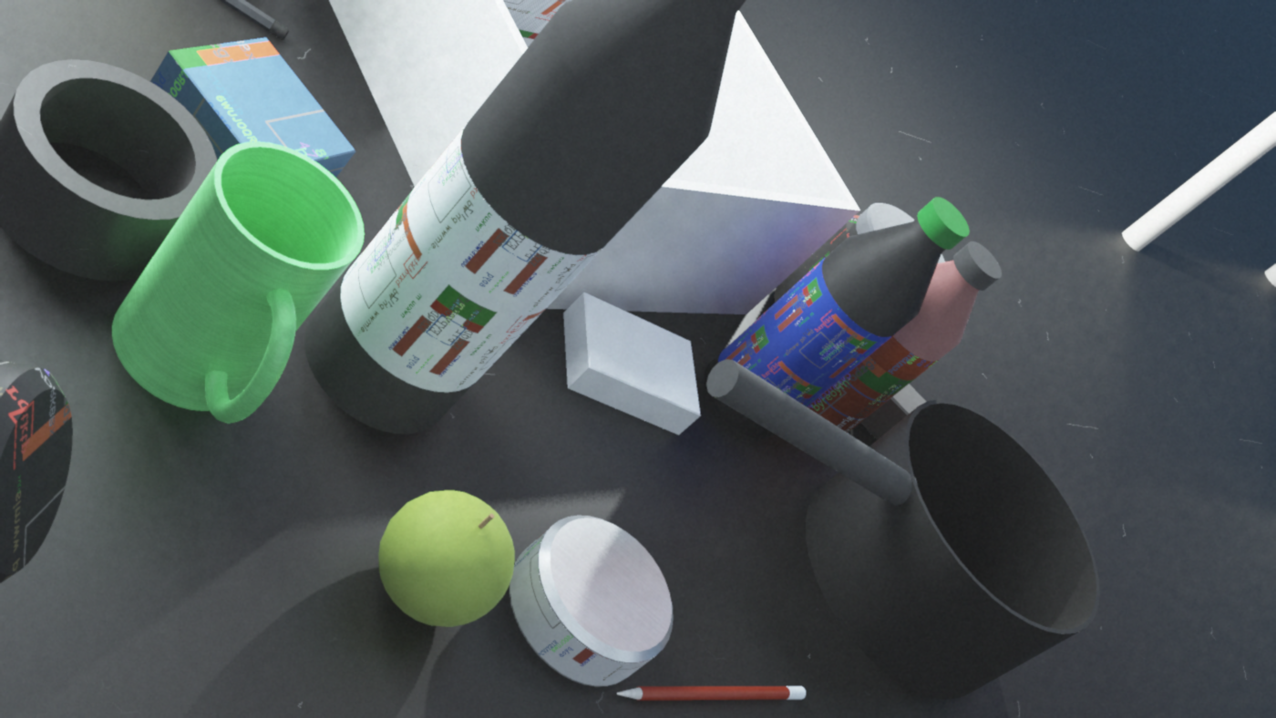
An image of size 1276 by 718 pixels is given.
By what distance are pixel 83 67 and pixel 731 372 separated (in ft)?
1.173

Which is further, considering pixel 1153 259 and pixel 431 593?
pixel 1153 259

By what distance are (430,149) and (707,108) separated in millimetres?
293

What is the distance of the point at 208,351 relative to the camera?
0.661 m

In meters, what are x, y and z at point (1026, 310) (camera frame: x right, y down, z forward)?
(0.365, -0.046, 1.371)

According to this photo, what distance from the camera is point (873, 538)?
2.908 ft

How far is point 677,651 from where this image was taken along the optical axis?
0.800 m

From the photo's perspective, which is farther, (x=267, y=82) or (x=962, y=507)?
(x=962, y=507)

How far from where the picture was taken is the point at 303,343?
762 mm

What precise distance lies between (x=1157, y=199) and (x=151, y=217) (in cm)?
145.3

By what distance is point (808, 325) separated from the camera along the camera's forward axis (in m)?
0.908

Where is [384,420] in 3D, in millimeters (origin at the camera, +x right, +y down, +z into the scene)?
(-131, 32, 754)

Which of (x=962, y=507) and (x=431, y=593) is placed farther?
(x=962, y=507)

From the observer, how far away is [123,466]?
649 mm

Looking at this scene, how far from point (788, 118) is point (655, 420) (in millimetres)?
254

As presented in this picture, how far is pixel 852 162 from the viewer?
1.324 metres

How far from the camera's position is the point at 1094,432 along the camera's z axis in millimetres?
1303
